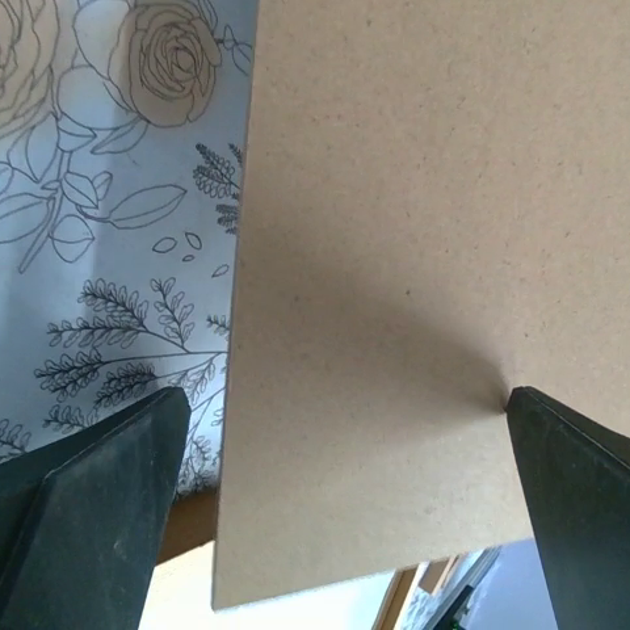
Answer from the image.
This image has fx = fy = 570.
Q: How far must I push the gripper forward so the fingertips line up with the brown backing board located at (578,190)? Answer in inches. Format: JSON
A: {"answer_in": 1.3}
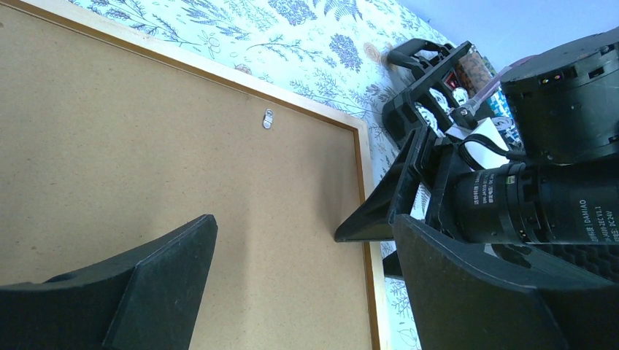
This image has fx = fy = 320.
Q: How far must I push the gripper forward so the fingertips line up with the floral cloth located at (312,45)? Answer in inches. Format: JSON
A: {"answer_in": 11.7}
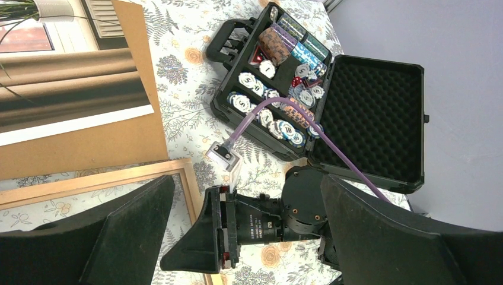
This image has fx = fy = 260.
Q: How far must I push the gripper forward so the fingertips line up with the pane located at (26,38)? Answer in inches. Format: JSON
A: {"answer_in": 10.7}
